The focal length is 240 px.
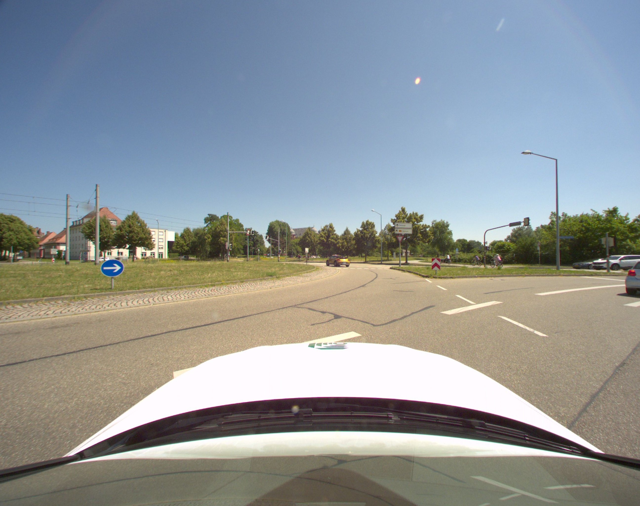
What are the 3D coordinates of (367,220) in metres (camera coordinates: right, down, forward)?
(9.16, -6.65, 51.00)

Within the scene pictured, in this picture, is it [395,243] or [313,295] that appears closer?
[313,295]

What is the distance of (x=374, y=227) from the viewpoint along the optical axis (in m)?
51.6

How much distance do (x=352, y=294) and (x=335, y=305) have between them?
196cm

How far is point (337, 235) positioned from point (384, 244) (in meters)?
11.3

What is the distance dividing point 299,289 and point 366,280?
4925mm

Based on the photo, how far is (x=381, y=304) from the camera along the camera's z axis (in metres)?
7.06

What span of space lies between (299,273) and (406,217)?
33.2 metres

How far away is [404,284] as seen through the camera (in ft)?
38.7

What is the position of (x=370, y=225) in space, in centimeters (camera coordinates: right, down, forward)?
(973, -550, 5051)

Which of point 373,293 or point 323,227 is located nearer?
point 373,293

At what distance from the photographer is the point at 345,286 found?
10.9 meters

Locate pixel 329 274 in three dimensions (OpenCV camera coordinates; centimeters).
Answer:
(36, 156, 1643)

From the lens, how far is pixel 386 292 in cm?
929

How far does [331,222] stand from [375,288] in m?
49.6

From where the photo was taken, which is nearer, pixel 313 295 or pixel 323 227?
pixel 313 295

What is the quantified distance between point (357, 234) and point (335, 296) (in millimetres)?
42610

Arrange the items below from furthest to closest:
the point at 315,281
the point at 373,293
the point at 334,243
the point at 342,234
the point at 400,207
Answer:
the point at 342,234, the point at 334,243, the point at 400,207, the point at 315,281, the point at 373,293

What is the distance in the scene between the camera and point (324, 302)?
7369 mm

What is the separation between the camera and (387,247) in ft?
182

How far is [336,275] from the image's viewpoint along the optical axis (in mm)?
16303

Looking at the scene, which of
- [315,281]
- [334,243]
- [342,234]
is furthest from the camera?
[342,234]

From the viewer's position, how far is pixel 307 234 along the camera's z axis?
2738 inches
